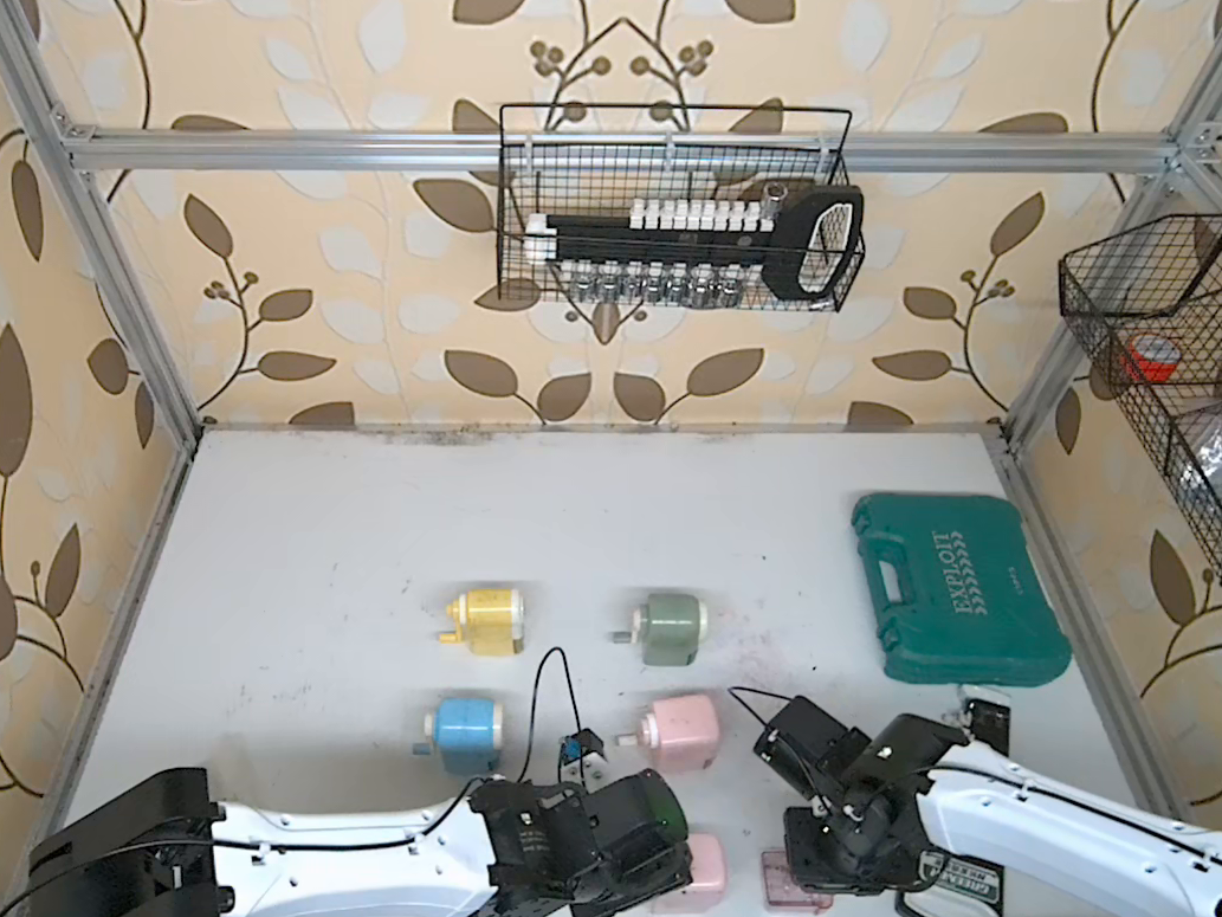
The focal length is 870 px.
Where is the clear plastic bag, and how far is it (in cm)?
(1220, 467), 71.4 cm
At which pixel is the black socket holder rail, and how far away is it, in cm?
(806, 236), 84.4 cm
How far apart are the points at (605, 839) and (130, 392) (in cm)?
87.8
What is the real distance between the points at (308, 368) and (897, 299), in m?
0.78
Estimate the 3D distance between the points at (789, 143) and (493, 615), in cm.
59.2
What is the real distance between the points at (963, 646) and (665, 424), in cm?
50.2
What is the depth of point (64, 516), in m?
1.00
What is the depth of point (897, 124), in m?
0.92
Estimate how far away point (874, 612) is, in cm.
102.6
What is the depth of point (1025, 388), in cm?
119.8
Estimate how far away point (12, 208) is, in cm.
88.9
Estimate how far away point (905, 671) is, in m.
0.95
